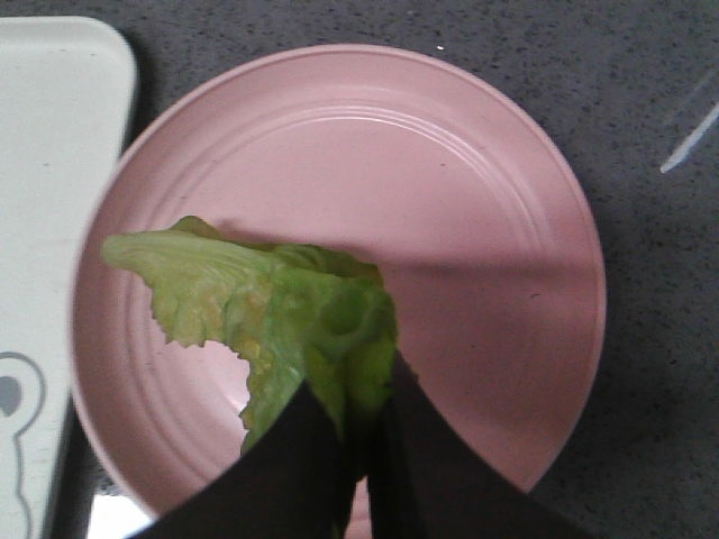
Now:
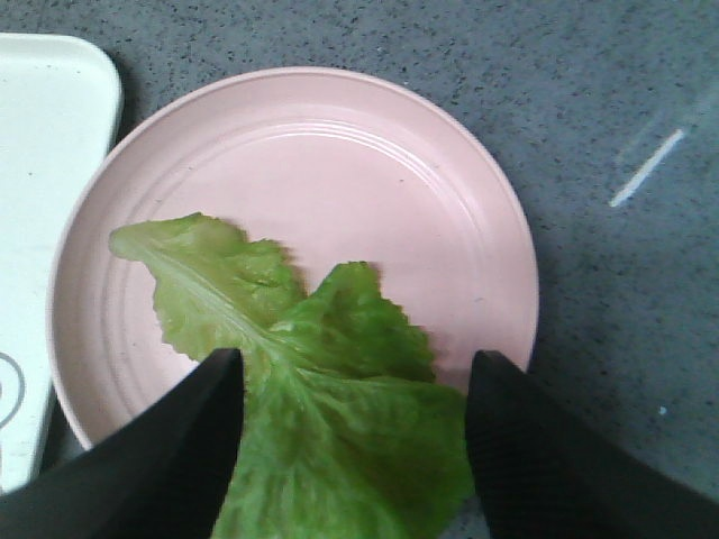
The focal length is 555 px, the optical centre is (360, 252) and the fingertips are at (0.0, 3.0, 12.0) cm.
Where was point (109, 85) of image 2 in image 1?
[125, 67]
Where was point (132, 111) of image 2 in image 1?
[148, 94]
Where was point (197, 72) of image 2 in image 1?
[215, 48]
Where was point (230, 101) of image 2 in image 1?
[254, 86]
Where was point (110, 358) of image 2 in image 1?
[136, 370]
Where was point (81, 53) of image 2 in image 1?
[95, 34]
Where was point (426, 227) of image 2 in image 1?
[470, 214]
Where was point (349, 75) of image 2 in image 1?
[381, 51]
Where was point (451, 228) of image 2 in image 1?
[500, 215]
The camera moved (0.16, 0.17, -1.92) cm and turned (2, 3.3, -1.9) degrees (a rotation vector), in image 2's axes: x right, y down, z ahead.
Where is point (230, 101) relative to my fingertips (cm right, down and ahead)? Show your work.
Match in image 1: (254, 86)
Lens distortion: small
Corrected for the turn = (254, 86) rotated by (-2, -3.3, 1.9) degrees = (227, 101)
Parallax in x = 227 - 230 = -3 px, too small to triangulate
Depth by eye ≈ 25.8 cm
Right of the camera = (x - centre x) · depth / focal length = (230 - 360) · 25.8 / 555 = -6.0 cm
Down from the camera = (y - centre y) · depth / focal length = (101 - 252) · 25.8 / 555 = -7.0 cm
From the fingertips = (right, down, depth) - fingertips = (-6.0, -7.0, 25.8) - (0.0, 3.0, 12.0) = (-6.0, -10.0, 13.8) cm
Between the fingers? no
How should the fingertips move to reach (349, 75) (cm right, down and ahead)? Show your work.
Match in image 1: (381, 51)
Lens distortion: small
Corrected for the turn = (381, 51) rotated by (-2, -3.3, 1.9) degrees = (355, 73)
Parallax in x = 355 - 349 = 6 px, too small to triangulate
Depth by eye ≈ 25.6 cm
Right of the camera = (x - centre x) · depth / focal length = (349 - 360) · 25.6 / 555 = -0.5 cm
Down from the camera = (y - centre y) · depth / focal length = (75 - 252) · 25.6 / 555 = -8.2 cm
From the fingertips = (right, down, depth) - fingertips = (-0.5, -8.2, 25.6) - (0.0, 3.0, 12.0) = (-0.5, -11.2, 13.6) cm
Between the fingers? no
